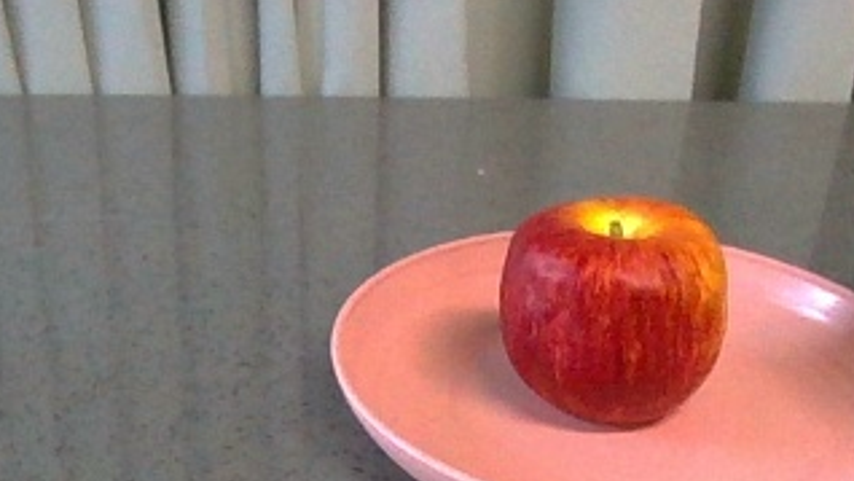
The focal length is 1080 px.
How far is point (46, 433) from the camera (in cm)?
34.9
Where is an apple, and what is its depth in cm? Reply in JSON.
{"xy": [610, 280], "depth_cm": 30.9}
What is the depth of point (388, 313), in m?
0.38
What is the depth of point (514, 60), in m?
0.73
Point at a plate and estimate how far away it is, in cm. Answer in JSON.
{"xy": [825, 415], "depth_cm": 35.1}
